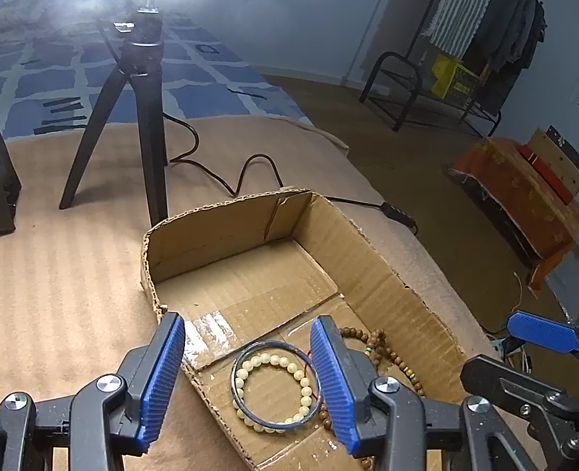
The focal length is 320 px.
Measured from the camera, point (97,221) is 27 centimeters away.
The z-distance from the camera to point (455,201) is 139 centimeters.
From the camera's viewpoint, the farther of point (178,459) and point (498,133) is point (498,133).
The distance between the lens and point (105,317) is 21 centimeters.
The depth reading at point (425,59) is 178 centimeters.
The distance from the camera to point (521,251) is 131 centimeters.
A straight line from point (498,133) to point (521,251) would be 172 centimeters long.
